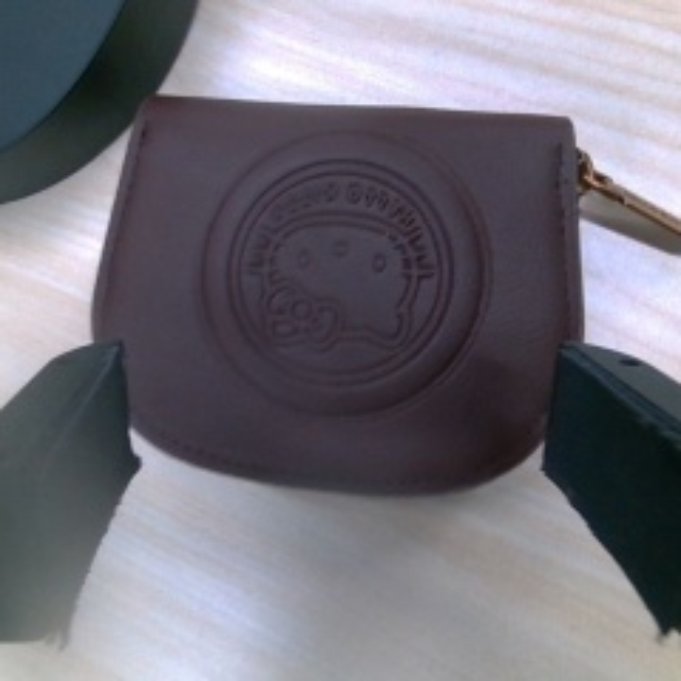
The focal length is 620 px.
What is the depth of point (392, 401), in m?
0.133
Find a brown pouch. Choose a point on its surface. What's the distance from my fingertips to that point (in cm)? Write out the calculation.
Where the fingertips would meet: pixel (331, 376), depth ≈ 11.2 cm
Brown pouch: pixel (339, 282), depth ≈ 13.4 cm
Ahead = object depth − fingertip depth = 13.4 − 11.2 = 2.2 cm
Right of the fingertips ≈ 0.3 cm
Down from the fingertips ≈ -1.9 cm
Distance = √(ahead² + right² + down²) = √(2.2² + 0.3² + (-1.9)²) = 2.9 cm
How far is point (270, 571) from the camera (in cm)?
16.6
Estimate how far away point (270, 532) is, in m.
0.166
